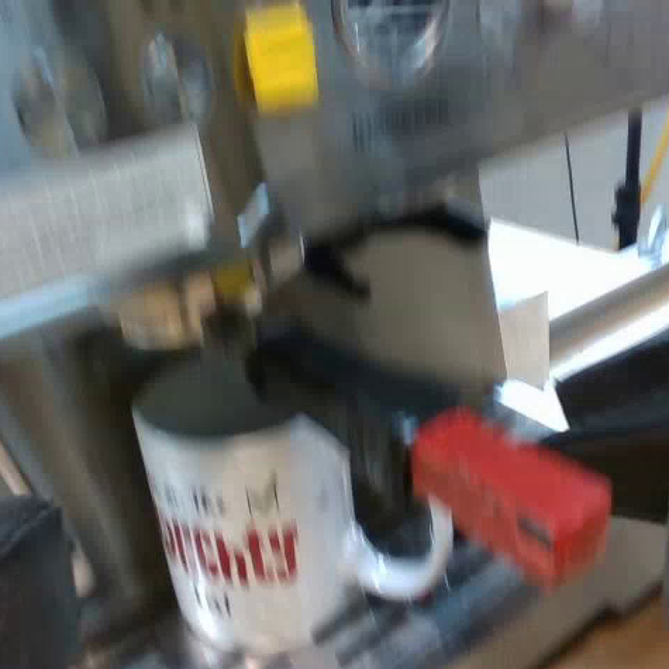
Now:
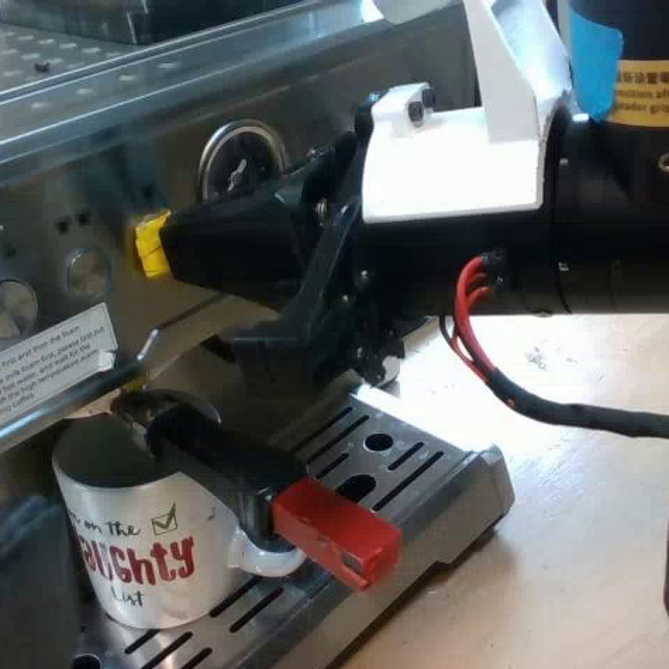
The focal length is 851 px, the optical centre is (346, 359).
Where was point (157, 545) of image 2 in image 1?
[252, 534]
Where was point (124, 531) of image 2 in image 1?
[213, 510]
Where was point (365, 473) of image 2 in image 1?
hidden
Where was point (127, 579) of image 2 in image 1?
[214, 578]
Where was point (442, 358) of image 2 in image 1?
hidden
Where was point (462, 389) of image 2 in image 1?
hidden
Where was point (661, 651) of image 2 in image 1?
out of view
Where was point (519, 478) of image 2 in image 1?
out of view
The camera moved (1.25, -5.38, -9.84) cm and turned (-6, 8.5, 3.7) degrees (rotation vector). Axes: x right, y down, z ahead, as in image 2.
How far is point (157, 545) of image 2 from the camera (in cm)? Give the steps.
Match in image 1: (252, 534)
Lens distortion: small
With the camera's turn undone = (252, 534) rotated by (6, -8.5, -3.7) degrees = (133, 456)
Disparity in y = 456 - 545 = -89 px
Pixels from centre = 456 - 359 = 97 px
Depth = (focal length * move down - pixels from centre * move ahead) / disparity = (851 * (-5.38) - 97 * (-9.84)) / (-89) = (-4578.38 - (-954.48)) / (-89) = -3623.9 / (-89) = 40.7 cm
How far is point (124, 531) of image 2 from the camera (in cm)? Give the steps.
Match in image 1: (213, 510)
Lens distortion: small
With the camera's turn undone = (213, 510) rotated by (6, -8.5, -3.7) degrees = (90, 435)
Disparity in y = 435 - 531 = -96 px
Pixels from centre = 435 - 359 = 76 px
Depth = (focal length * move down - pixels from centre * move ahead) / disparity = (851 * (-5.38) - 76 * (-9.84)) / (-96) = (-4578.38 - (-747.84)) / (-96) = -3830.54 / (-96) = 39.9 cm
